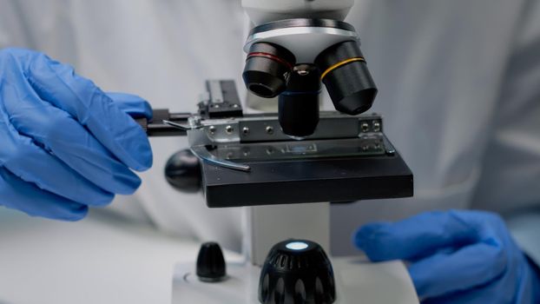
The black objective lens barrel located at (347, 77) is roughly 18 millimeters across.
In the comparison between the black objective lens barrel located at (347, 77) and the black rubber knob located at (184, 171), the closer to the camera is the black objective lens barrel.
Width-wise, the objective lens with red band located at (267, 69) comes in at 18 millimeters.
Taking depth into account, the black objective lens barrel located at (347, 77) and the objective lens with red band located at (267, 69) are 32 millimeters apart.
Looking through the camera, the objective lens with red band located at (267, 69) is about 429 millimeters away.
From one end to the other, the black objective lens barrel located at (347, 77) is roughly 29 millimeters.
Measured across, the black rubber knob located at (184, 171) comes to 21 millimeters.
